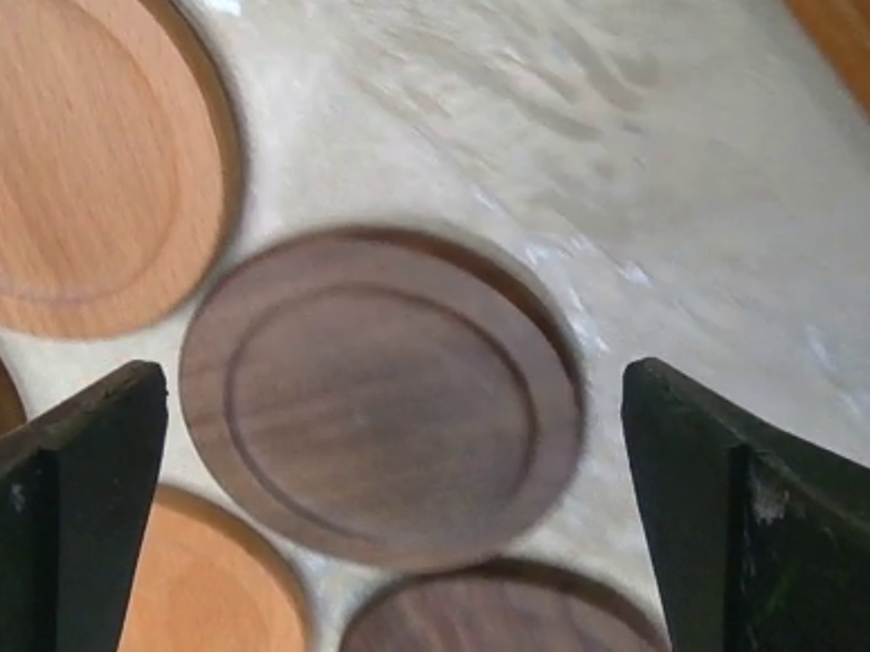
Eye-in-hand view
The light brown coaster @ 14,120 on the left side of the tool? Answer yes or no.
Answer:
Yes.
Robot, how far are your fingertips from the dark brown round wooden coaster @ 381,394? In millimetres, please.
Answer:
41 millimeters.
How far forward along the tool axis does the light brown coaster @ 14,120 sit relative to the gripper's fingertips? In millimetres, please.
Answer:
52 millimeters.
